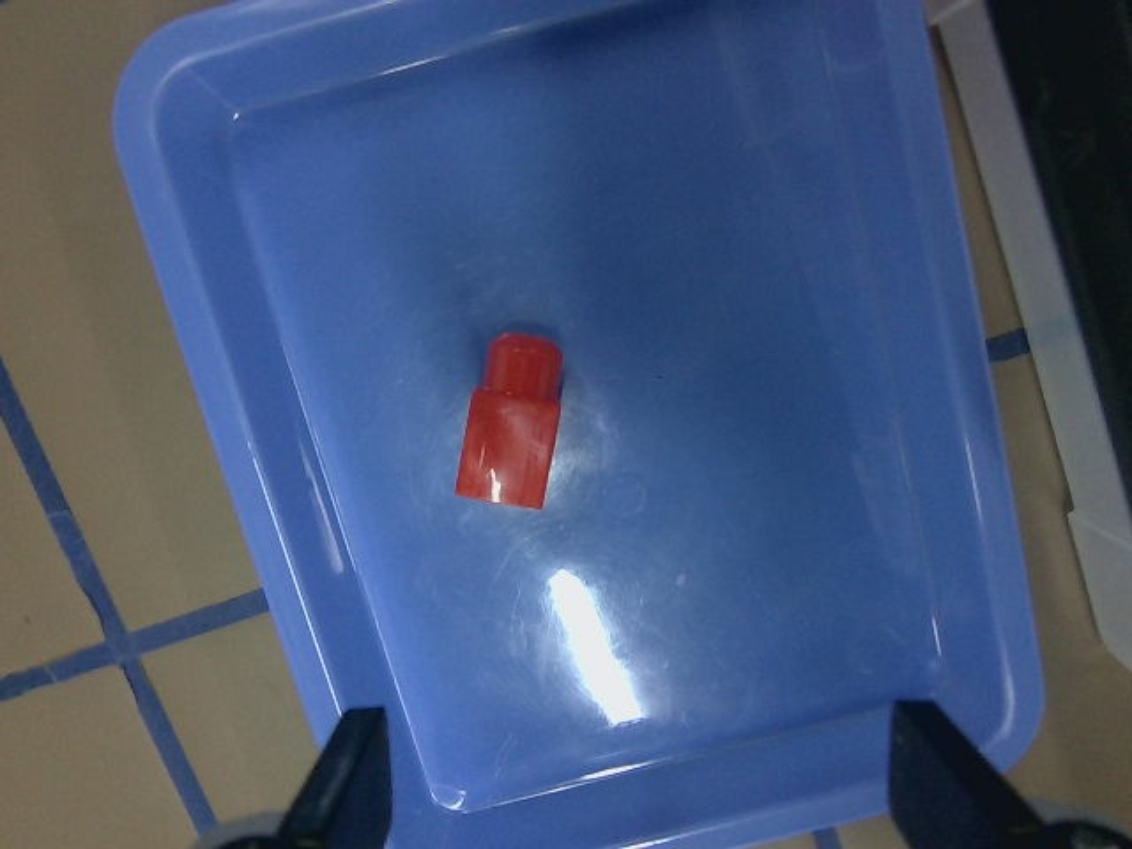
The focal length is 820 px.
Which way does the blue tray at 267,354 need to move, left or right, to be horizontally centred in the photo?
right
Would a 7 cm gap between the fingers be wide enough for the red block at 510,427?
yes
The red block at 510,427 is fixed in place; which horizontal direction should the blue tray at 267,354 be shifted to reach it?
right
